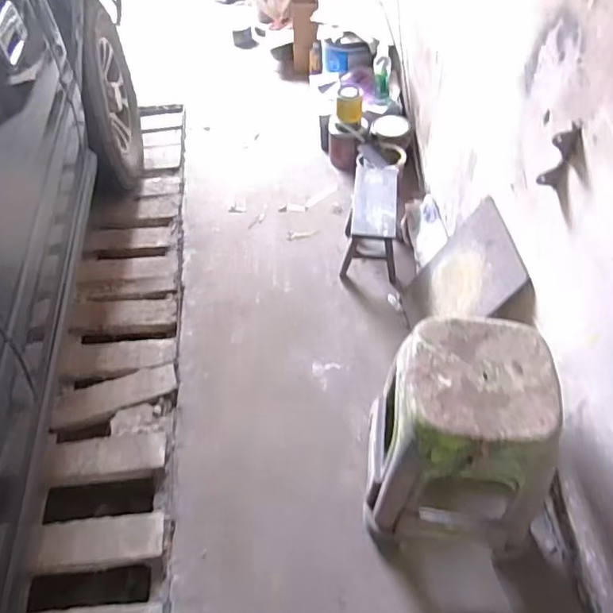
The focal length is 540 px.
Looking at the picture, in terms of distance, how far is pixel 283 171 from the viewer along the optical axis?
7.862 feet

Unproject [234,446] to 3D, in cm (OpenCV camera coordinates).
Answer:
(-20.9, 40.8, 156.4)

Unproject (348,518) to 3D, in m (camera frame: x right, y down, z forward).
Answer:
(0.111, 0.555, 1.407)

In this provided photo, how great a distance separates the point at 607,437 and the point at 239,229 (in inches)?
59.10

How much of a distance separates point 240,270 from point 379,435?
0.919m

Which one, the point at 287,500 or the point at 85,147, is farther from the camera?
the point at 85,147

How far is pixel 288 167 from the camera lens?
241.6cm

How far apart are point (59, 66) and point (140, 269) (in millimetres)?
803

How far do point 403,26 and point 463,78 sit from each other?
63.3 centimetres

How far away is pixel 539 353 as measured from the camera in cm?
109.7

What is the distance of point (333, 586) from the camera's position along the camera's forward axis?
4.352 feet

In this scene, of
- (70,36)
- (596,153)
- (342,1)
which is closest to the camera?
(596,153)

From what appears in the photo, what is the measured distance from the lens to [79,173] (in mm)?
1664

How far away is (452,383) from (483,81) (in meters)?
0.985

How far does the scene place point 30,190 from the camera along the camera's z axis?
1.408 m

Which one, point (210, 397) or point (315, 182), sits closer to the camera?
point (210, 397)

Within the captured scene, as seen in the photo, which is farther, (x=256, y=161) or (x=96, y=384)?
(x=256, y=161)

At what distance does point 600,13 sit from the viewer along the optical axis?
995 millimetres

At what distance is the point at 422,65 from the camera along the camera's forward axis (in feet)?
6.902

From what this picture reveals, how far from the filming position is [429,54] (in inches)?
78.93

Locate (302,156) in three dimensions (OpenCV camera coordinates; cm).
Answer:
(-1.6, -68.6, 245.9)

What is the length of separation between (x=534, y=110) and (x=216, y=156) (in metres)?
1.584

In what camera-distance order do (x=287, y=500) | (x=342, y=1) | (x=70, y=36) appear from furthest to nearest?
1. (x=342, y=1)
2. (x=70, y=36)
3. (x=287, y=500)
